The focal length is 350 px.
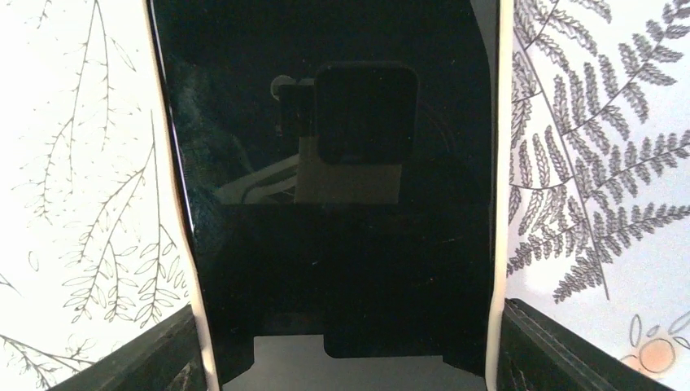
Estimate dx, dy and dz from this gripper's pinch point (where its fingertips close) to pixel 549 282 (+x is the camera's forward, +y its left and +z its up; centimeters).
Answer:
(0.5, -5.7, 1.0)

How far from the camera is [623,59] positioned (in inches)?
3.45

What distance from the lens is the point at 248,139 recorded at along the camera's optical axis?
0.078m

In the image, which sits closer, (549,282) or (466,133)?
(466,133)

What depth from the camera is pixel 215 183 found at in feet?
0.260

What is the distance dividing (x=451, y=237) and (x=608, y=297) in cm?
6.0

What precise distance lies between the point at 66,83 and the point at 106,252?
4.2 cm

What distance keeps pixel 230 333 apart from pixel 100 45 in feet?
0.245

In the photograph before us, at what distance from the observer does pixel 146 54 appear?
0.264ft

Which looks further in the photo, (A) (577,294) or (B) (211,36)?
(A) (577,294)

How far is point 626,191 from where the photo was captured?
0.314 feet

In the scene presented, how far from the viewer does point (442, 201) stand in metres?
0.081

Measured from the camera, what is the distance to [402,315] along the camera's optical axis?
8.6 cm

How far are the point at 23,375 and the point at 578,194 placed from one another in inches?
6.40

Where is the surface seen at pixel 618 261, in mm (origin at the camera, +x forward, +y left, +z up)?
(101, -79, -18)

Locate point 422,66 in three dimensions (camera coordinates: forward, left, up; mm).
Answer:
(76, -17, 29)

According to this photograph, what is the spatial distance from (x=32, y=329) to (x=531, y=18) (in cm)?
15.3

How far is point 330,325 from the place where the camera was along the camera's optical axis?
86 millimetres

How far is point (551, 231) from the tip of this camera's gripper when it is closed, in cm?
6.1

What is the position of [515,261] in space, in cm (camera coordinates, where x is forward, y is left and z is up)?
(9.9, -4.8, -1.8)

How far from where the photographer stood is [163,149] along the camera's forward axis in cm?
8.5

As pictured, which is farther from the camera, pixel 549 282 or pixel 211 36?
pixel 549 282

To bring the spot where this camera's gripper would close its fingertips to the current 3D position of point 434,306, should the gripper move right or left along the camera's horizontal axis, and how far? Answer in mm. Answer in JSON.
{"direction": "right", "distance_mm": 20}
